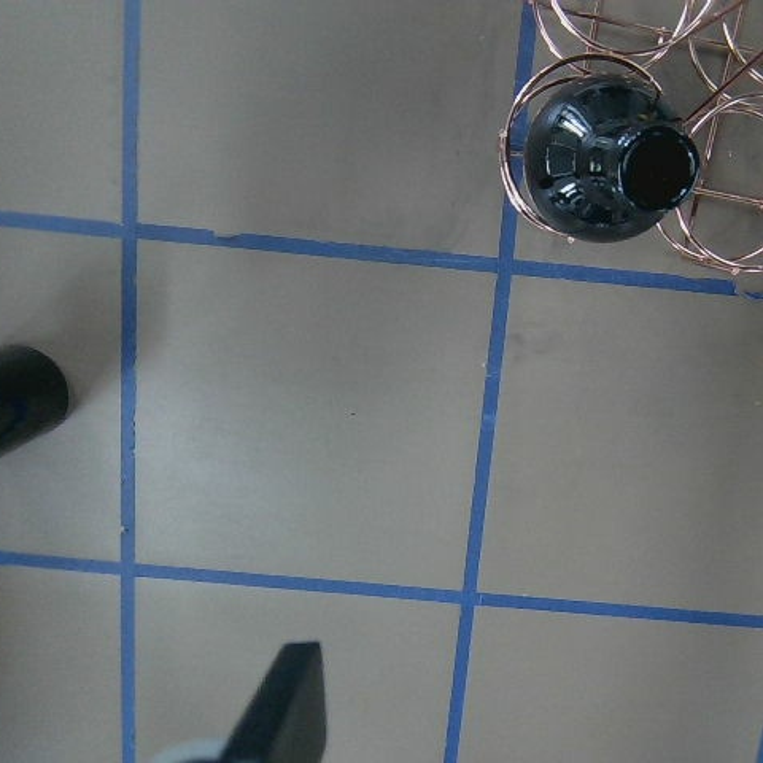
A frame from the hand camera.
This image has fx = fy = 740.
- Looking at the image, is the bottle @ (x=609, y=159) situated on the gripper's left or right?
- right
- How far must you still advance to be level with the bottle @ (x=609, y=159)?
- around 93mm
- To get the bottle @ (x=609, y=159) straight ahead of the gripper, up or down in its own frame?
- up
